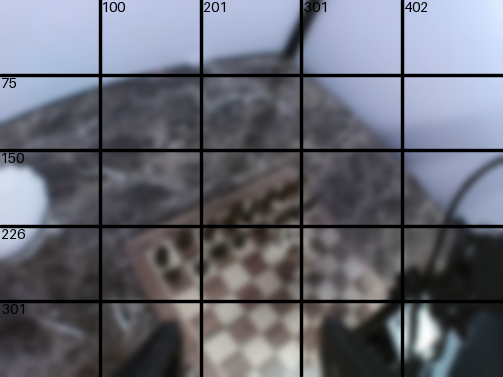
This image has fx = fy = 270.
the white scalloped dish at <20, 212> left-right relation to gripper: left
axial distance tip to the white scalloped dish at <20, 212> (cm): 17
